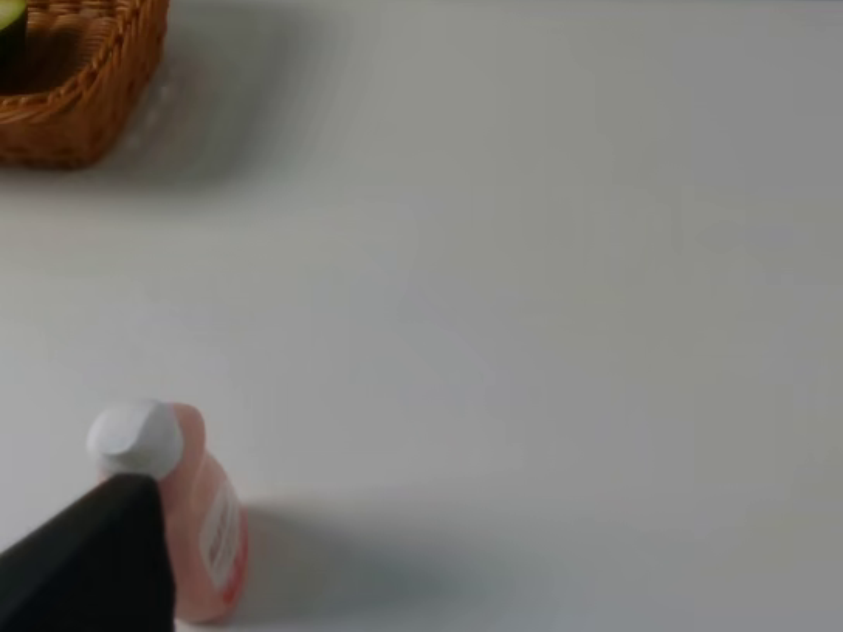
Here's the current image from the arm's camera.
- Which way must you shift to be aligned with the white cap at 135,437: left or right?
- Hmm, left.
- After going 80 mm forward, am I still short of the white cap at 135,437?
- yes
